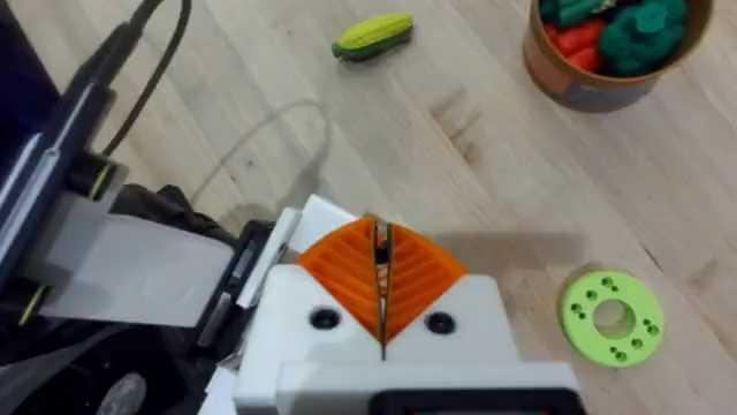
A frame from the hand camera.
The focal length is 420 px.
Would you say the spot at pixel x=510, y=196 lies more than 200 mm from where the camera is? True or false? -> True
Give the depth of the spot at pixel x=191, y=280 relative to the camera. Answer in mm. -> Approximately 258 mm
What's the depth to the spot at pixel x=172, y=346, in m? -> Approximately 0.282 m
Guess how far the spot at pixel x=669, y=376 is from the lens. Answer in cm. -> Approximately 40.5 cm
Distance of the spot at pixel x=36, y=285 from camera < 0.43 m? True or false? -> True
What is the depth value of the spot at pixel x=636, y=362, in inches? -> Approximately 15.5 in
